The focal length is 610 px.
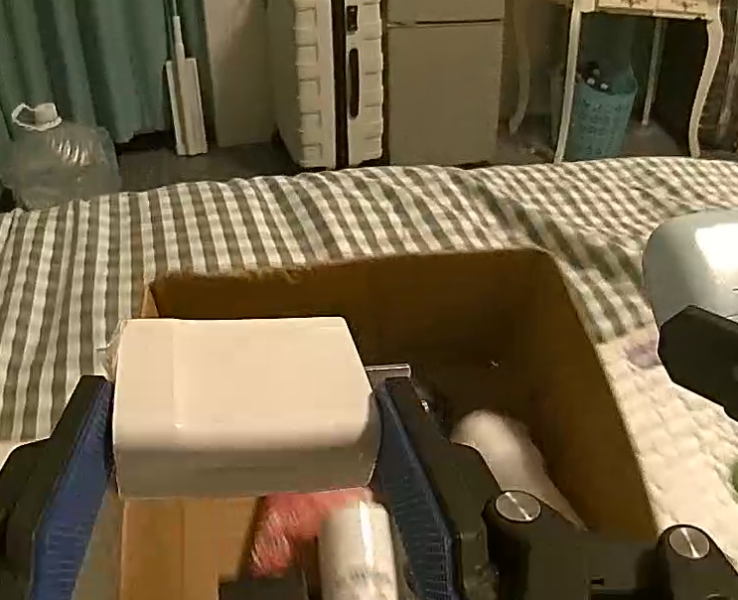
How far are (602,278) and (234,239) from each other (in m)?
0.291

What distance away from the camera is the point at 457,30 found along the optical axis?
1733 mm

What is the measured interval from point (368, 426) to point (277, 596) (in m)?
0.161

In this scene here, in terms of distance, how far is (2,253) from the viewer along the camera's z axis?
438 millimetres

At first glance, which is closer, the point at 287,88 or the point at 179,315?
the point at 179,315

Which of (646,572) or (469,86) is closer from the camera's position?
(646,572)

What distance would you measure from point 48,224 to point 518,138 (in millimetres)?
2012

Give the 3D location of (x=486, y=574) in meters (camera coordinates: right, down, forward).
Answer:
(0.017, 0.037, 0.076)

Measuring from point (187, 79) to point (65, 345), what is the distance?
1.855m

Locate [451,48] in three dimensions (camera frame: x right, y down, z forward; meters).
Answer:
(0.277, -0.757, 1.759)

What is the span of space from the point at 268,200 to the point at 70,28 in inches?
69.52

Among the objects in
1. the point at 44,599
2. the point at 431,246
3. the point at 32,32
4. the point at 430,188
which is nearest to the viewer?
the point at 44,599

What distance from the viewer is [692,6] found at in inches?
69.89

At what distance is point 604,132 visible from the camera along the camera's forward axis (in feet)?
6.477

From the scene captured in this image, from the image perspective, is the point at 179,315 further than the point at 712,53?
No

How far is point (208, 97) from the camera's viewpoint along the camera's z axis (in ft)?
6.785

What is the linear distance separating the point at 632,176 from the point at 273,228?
15.39 inches

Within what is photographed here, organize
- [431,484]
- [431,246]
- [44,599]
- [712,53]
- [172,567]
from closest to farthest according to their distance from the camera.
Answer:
[44,599] → [431,484] → [172,567] → [431,246] → [712,53]

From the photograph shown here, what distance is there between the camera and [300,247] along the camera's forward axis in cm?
46.4

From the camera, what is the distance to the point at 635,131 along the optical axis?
2304 mm

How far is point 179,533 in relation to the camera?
0.298 metres

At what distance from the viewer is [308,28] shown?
1.564m

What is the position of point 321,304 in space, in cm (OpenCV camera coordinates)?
(-2.5, 0.2, 32.2)
